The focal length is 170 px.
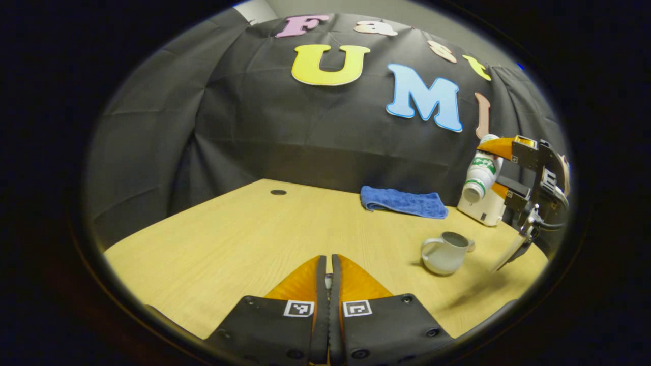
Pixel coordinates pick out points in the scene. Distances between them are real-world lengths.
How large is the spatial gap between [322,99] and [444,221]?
0.700 metres

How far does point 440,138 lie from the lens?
0.545 meters

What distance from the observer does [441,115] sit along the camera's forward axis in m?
0.515

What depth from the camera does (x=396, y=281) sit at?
7.88 inches

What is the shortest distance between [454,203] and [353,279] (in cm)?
78.4

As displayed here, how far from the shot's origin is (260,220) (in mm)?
351

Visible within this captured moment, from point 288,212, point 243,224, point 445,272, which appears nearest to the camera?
point 445,272

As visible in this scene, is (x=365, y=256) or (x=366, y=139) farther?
(x=366, y=139)

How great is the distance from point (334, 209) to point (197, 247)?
389mm

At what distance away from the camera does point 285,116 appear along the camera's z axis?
593 millimetres

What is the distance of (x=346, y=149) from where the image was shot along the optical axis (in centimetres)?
62.0

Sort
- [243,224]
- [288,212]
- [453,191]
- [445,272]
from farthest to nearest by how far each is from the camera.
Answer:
1. [453,191]
2. [288,212]
3. [243,224]
4. [445,272]

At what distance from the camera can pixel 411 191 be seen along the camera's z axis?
24.81 inches

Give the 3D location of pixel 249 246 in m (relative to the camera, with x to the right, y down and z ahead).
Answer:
(-0.138, 0.127, 0.251)

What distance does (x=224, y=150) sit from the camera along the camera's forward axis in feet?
2.105

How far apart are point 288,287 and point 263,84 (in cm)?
78.4

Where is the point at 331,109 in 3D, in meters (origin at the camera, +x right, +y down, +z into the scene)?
(0.021, -0.344, 0.581)

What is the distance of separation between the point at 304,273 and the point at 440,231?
1.524ft

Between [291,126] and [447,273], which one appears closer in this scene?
[447,273]

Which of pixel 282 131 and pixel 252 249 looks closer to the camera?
pixel 252 249

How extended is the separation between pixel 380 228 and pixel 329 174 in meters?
0.357

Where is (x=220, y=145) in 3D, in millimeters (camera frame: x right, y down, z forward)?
(-504, -218, 630)

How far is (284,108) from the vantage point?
0.581 metres
